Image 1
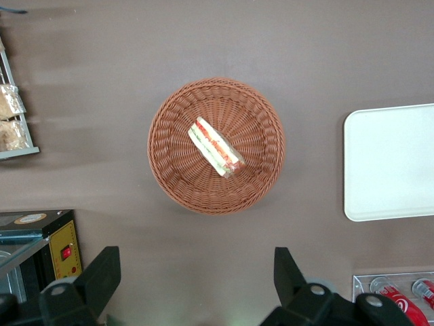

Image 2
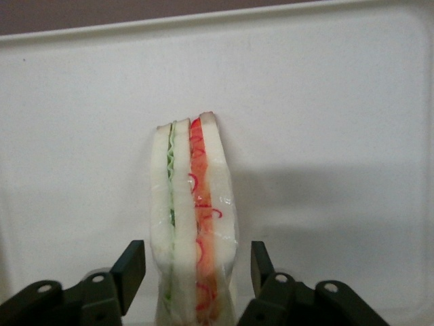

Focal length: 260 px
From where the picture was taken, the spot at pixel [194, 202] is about 15.4 cm away.
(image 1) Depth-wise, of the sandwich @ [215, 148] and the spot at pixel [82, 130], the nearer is the sandwich @ [215, 148].
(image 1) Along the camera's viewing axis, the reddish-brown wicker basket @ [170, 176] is 60.3 cm out.
